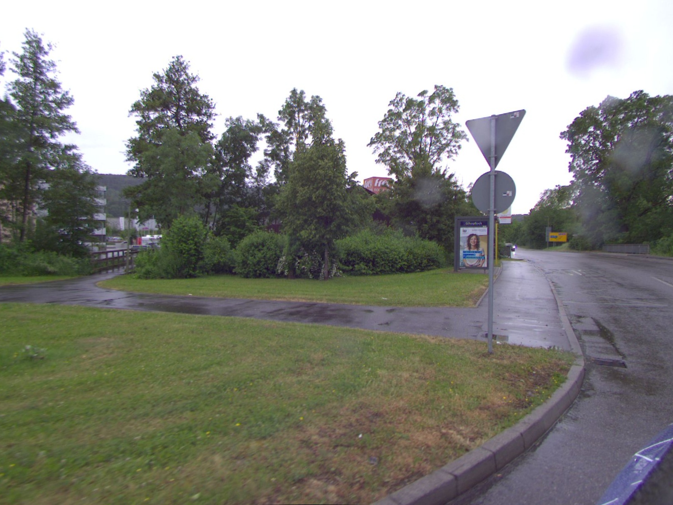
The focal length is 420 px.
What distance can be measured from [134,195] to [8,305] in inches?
1007

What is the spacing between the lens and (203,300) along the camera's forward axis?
1186 cm

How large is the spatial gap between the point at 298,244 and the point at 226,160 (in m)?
17.1

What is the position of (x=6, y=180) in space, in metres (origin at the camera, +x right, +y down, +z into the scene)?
(-20.55, -4.30, 24.81)

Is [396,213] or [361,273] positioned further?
[396,213]

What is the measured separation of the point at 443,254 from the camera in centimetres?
2902

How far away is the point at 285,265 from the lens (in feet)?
61.9

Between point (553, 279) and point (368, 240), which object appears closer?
point (553, 279)

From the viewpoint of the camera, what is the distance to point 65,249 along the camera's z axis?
30.0m

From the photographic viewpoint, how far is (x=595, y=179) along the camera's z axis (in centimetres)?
5850

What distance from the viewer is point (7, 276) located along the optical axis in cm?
1905

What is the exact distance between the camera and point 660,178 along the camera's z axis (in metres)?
53.9

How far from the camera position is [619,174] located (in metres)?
53.5

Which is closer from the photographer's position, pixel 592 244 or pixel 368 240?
pixel 368 240

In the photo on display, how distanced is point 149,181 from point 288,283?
55.2ft

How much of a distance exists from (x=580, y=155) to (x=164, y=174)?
2198 inches

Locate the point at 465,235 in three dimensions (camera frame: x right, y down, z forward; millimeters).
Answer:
(5797, -760, 19206)

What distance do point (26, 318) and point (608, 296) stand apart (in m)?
15.5

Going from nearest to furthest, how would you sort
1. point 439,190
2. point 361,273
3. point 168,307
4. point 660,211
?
point 168,307 → point 361,273 → point 439,190 → point 660,211

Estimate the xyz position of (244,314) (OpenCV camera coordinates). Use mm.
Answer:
(-2123, 1357, 9490)

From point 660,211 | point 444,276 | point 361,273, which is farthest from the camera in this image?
point 660,211

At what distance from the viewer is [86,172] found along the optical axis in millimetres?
31413

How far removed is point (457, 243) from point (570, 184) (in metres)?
51.3
